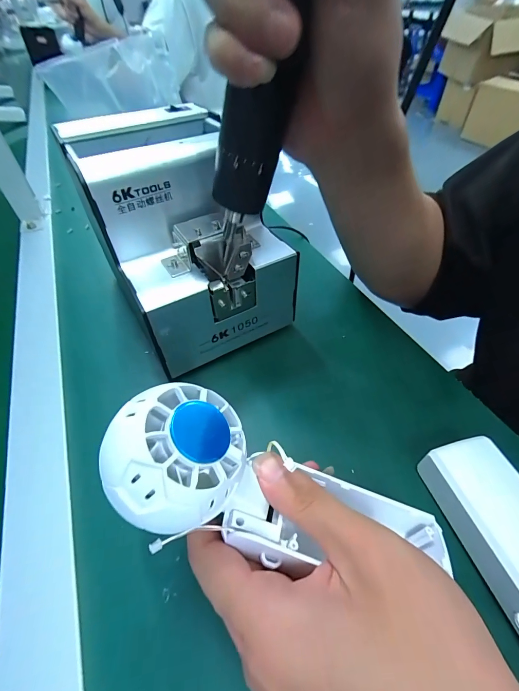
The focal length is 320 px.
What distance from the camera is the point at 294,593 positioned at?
4.68 inches

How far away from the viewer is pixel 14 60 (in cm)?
157.0

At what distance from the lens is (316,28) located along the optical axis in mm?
130

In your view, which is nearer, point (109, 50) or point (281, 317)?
point (281, 317)

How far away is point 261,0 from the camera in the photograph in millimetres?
121

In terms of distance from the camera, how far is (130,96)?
431 millimetres

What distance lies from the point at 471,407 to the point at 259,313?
0.179m

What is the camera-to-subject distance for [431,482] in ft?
0.671

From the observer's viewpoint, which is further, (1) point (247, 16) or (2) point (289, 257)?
(2) point (289, 257)

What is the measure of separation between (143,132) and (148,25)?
0.888 metres

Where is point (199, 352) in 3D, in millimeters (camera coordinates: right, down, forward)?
(-48, 6, 257)

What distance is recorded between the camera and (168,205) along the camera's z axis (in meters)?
0.226

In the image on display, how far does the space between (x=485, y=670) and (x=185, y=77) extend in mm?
1339

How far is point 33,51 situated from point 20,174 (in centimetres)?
100.8

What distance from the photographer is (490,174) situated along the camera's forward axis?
10.05 inches

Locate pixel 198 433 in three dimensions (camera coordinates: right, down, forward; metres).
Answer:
(-0.026, 0.037, 0.134)

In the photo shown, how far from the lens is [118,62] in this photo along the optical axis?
0.377 m

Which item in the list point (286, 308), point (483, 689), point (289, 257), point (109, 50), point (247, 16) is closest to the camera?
point (483, 689)

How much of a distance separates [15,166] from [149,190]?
0.338m

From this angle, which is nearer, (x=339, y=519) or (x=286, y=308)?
(x=339, y=519)

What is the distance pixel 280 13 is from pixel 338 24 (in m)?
0.024

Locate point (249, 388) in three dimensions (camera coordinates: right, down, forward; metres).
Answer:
(-0.008, 0.037, 0.272)

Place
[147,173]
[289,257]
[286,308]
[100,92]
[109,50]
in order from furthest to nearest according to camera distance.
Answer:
[100,92]
[109,50]
[286,308]
[289,257]
[147,173]
